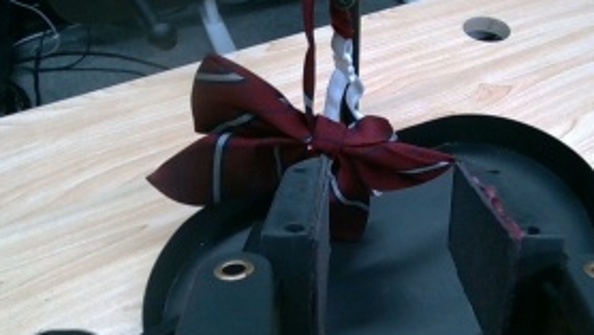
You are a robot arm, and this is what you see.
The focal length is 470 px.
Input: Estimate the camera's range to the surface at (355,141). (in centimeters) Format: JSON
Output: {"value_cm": 22.3}
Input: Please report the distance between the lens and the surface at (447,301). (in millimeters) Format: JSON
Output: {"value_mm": 273}
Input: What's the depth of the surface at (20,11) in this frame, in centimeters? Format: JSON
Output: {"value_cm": 173.1}
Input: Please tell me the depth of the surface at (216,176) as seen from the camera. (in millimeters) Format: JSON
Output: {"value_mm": 246}
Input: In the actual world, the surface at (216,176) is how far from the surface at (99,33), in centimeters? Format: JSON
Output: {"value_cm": 174.4}
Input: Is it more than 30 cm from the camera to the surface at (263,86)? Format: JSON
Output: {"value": false}
